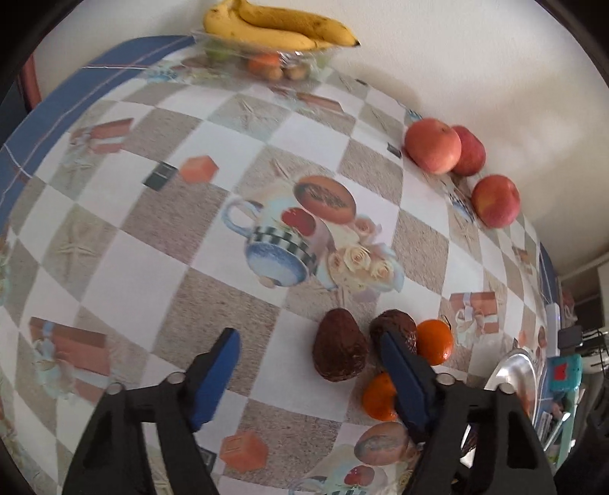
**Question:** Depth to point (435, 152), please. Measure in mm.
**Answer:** ~201 mm

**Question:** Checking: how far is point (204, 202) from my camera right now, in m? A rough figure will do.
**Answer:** ~0.14 m

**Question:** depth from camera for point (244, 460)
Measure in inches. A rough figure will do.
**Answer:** ~4 in

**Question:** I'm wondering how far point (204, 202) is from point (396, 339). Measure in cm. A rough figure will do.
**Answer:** ~14 cm

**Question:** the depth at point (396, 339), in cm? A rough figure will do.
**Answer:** ~10 cm

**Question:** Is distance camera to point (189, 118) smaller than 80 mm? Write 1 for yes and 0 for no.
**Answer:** 0

